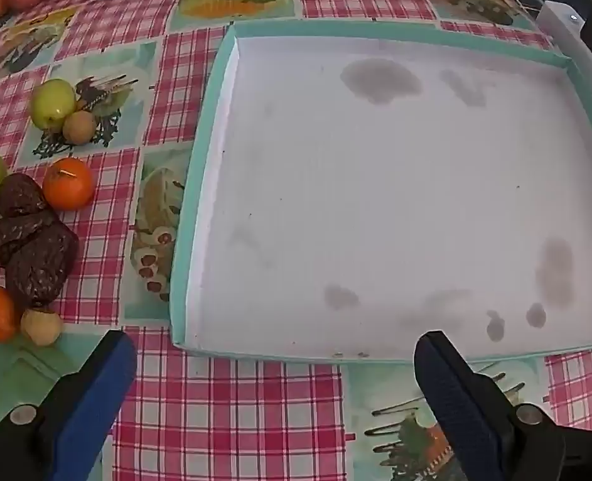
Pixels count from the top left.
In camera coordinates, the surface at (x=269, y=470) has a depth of 16.8 cm.
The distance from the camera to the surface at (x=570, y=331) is 18.9 cm.
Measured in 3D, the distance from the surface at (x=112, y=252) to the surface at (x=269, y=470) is 15.6 cm.
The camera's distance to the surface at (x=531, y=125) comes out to 24.9 cm.
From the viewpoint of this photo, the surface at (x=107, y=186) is 23.9 cm away.
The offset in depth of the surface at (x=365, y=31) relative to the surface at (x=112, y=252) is 3.8 cm.
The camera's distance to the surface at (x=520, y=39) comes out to 28.6 cm.
